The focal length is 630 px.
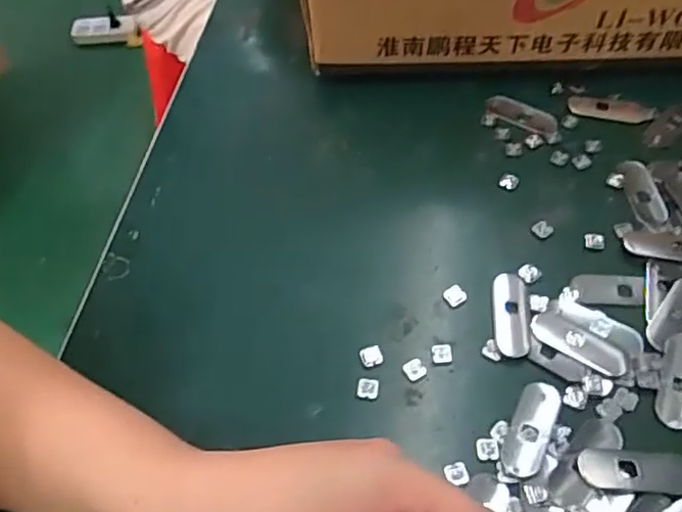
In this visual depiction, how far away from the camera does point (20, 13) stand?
197.1cm

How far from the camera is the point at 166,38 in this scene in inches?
33.92

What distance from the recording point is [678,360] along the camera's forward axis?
0.315 m

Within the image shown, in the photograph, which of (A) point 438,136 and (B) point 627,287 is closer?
(B) point 627,287

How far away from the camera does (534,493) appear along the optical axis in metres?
0.285

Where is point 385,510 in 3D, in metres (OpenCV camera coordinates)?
(0.014, 0.080, 0.198)

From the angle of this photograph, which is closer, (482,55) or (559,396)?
(559,396)

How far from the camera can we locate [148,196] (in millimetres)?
397

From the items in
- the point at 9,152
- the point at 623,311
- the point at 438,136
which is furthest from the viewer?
the point at 9,152

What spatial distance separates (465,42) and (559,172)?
105 millimetres

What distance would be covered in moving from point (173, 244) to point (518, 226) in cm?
20.7

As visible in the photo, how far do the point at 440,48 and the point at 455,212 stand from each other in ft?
0.381

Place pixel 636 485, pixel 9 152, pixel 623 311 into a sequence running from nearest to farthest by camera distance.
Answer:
pixel 636 485
pixel 623 311
pixel 9 152

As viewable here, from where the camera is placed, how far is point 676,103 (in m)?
0.416

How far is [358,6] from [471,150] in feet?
0.377

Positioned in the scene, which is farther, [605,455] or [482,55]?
[482,55]

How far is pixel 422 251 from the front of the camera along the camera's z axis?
365 millimetres

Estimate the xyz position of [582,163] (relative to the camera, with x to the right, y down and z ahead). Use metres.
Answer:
(0.151, -0.058, 0.395)

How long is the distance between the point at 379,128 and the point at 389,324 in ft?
0.481

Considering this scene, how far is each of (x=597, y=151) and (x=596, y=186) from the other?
0.089ft

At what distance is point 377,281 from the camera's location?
0.359m

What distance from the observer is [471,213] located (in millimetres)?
380

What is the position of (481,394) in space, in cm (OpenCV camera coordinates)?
(7.0, 6.9, 31.5)
